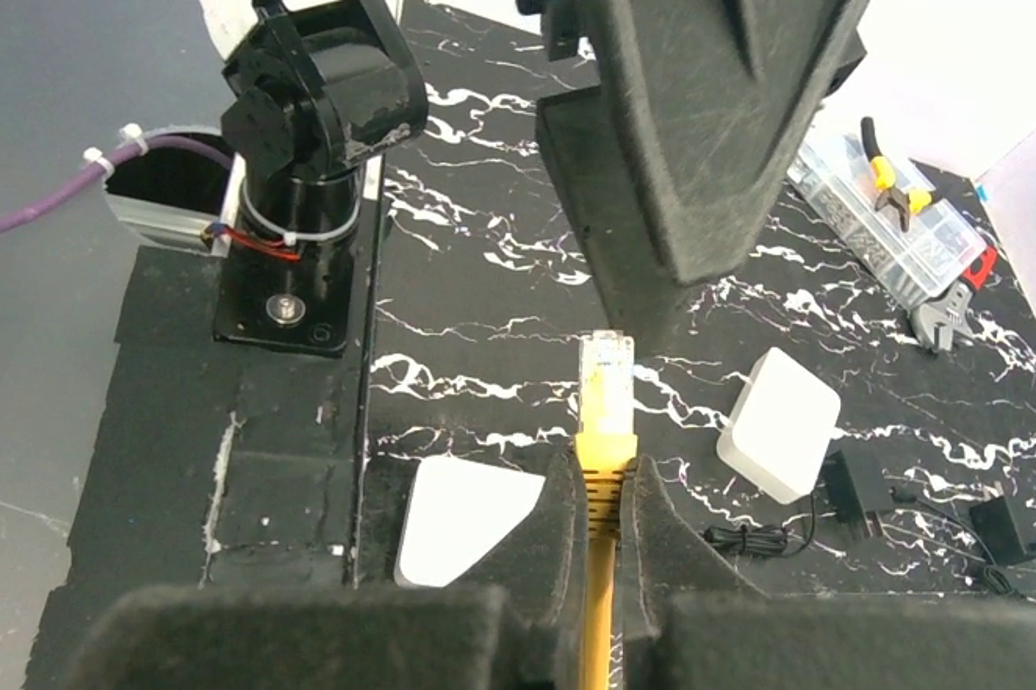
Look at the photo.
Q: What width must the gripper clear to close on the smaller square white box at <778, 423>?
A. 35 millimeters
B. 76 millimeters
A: B
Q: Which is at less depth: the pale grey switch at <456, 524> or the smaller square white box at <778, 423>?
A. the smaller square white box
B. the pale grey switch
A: B
